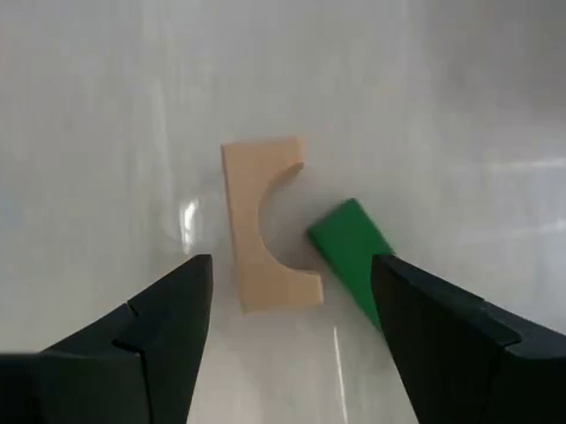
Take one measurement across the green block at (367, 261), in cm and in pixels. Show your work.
Real size ≈ 2.4 cm
Edges: (342, 280), (389, 245)
Size in the image = sqrt((389 - 342)^2 + (280 - 245)^2) = 59 px
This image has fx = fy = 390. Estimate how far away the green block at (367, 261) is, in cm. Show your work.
Distance = focal length * real size / size in the image = 390 * 2.4 / 59 = 15.9 cm
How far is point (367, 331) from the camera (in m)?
0.169
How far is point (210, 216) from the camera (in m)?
0.169
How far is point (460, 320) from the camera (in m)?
0.070
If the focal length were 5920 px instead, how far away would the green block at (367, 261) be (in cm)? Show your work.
Distance = focal length * real size / size in the image = 5920 * 2.4 / 59 = 240.8 cm
